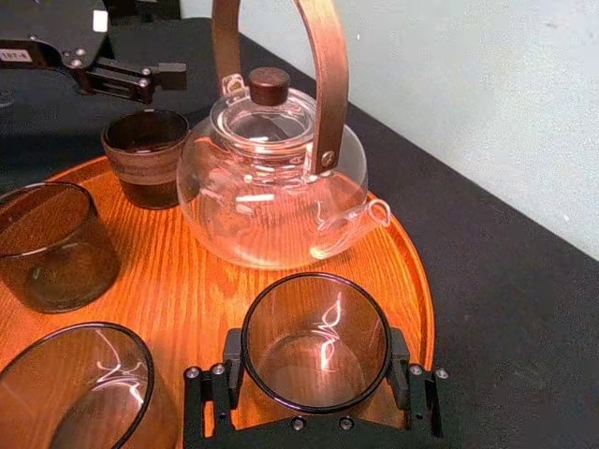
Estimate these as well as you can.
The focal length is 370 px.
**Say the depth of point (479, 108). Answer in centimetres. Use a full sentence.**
From the viewpoint of this photo, point (479, 108) is 34.6 centimetres away.

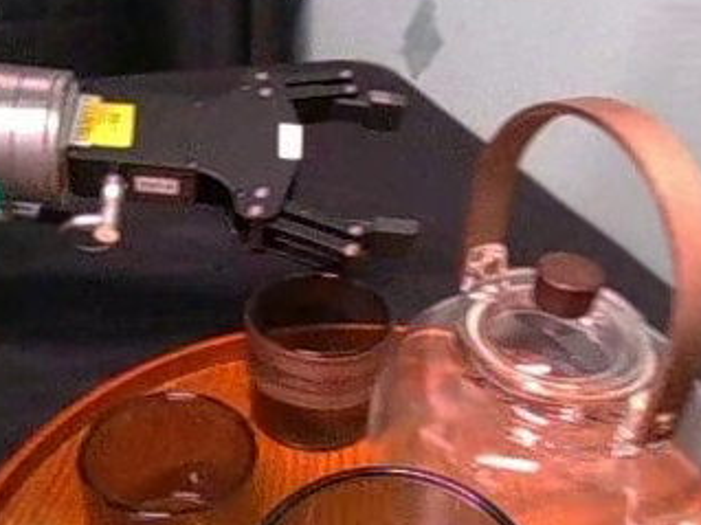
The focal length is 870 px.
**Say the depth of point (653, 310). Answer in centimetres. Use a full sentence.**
From the viewpoint of this photo, point (653, 310) is 53.6 centimetres away.

